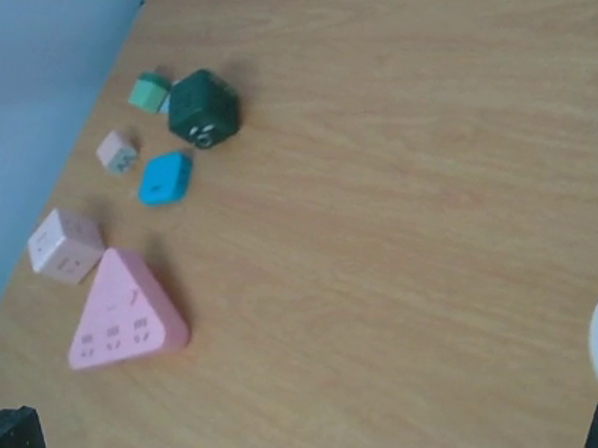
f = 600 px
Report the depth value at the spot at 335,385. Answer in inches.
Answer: 17.9 inches.
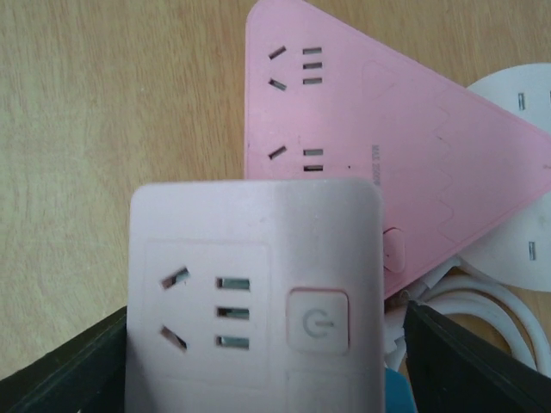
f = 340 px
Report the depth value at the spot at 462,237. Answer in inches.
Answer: 4.7 inches.
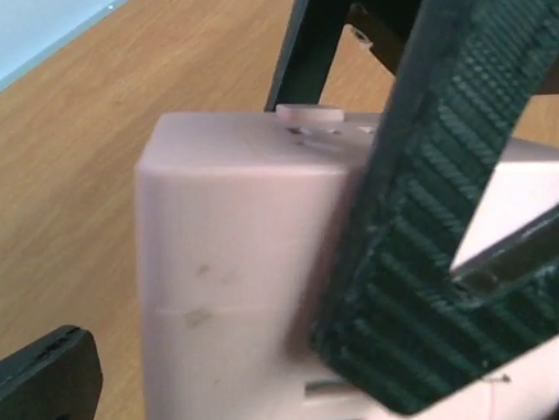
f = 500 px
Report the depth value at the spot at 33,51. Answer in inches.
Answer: 22.4 inches.
